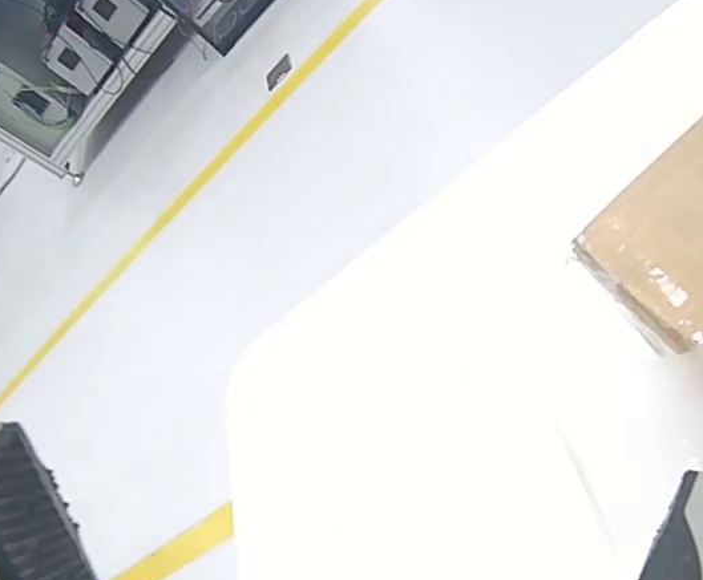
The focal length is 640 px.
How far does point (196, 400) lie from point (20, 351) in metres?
1.803

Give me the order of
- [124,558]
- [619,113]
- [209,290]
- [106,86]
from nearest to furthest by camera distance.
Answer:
[619,113], [124,558], [209,290], [106,86]

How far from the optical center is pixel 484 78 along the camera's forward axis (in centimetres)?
178.4

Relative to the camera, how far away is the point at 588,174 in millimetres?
510

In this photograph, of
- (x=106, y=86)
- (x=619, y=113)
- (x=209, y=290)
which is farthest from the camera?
(x=106, y=86)

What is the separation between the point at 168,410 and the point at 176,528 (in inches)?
17.62

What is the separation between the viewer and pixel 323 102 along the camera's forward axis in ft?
7.545

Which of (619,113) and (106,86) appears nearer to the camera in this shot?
(619,113)

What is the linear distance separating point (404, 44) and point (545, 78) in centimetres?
63.3

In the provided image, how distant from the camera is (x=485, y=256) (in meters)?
0.536

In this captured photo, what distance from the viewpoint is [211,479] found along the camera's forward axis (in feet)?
5.652

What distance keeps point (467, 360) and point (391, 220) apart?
128.0 cm

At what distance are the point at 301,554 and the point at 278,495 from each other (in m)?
0.068

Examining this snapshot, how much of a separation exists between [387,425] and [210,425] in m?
1.449

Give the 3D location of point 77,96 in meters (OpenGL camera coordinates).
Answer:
(-1.386, 0.965, -3.499)

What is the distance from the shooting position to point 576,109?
555 mm

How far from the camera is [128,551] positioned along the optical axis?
183.1 centimetres

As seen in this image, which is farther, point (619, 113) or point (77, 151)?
point (77, 151)

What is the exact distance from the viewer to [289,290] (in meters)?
1.919

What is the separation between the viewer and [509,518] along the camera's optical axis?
0.394 m

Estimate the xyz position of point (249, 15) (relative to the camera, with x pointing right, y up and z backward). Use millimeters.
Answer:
(-429, 1132, -2978)

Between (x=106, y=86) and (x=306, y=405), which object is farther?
(x=106, y=86)

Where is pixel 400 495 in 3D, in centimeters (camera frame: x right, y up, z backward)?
(3.7, -15.4, -46.4)
